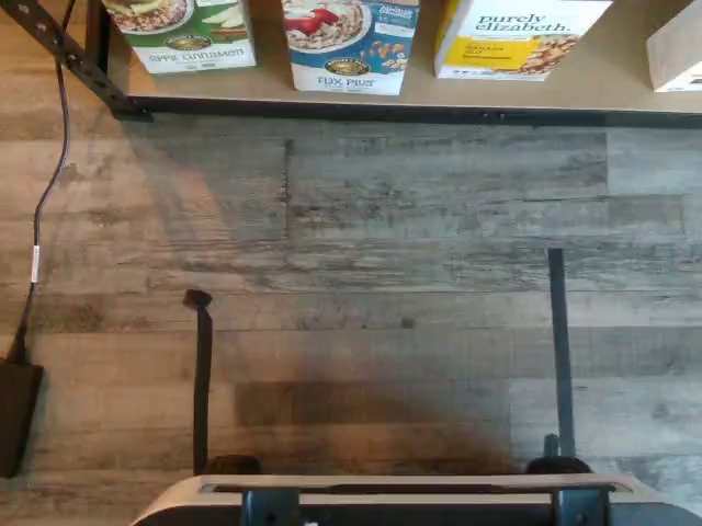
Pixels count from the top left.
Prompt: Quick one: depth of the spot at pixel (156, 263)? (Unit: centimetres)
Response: 85.1

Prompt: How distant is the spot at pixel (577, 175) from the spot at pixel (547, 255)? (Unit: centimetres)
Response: 11.3

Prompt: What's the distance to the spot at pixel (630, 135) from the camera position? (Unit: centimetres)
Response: 87.6

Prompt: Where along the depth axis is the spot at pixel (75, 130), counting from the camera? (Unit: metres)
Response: 0.859

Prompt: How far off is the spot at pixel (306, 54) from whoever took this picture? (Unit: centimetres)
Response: 68.3

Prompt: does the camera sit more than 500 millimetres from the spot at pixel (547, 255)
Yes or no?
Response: Yes.

